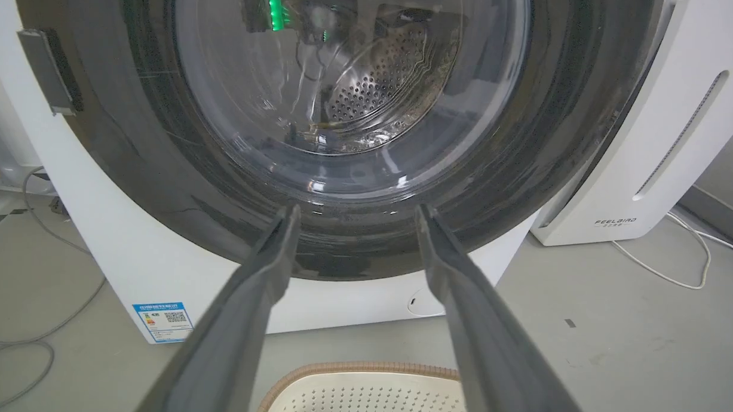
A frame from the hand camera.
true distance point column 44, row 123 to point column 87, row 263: 54cm
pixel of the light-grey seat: Not found
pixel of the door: column 163, row 168
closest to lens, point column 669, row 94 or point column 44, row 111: Point column 44, row 111
